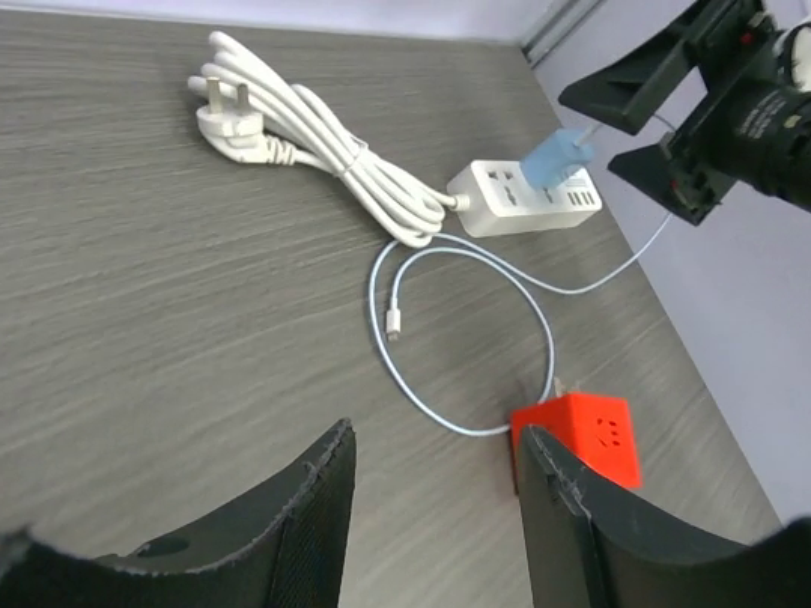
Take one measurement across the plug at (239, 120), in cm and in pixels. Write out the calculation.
Physical size ≈ 3.5 cm
Opposite edges: (200, 129), (262, 115)
Apparent size = √((262 − 200)² + (129 − 115)²) = 64 px
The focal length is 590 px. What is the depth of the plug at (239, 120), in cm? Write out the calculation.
Distance from the camera = focal length × physical size / apparent size = 590 × 3.5 / 64 = 32.3 cm
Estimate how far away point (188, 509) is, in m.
0.266
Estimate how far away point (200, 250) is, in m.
0.314
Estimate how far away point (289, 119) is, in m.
0.342
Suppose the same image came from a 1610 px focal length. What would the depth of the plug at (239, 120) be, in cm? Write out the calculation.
Distance from the camera = focal length × physical size / apparent size = 1610 × 3.5 / 64 = 88.0 cm
